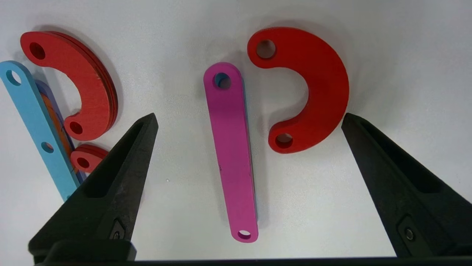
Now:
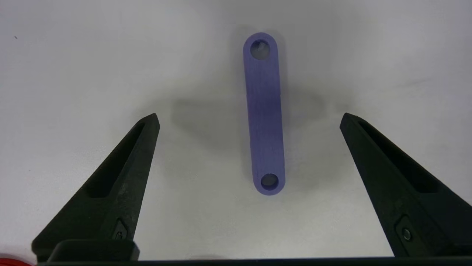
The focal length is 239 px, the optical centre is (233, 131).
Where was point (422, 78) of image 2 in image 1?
out of view
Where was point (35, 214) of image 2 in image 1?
out of view
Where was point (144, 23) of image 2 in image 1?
out of view
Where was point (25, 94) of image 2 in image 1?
out of view
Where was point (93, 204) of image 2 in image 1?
on the gripper
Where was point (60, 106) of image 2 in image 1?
out of view
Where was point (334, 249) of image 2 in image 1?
out of view
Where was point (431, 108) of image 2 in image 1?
out of view
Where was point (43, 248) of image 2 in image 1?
on the gripper
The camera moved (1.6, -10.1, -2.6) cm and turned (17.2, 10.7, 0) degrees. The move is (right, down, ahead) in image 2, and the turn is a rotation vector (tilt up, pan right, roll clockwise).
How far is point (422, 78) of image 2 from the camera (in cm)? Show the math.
Same point in image 1: out of view, so can't triangulate
Depth by eye ~ 13.0 cm
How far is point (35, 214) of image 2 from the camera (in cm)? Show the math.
Same point in image 1: out of view, so can't triangulate
Depth by eye ~ 14.9 cm
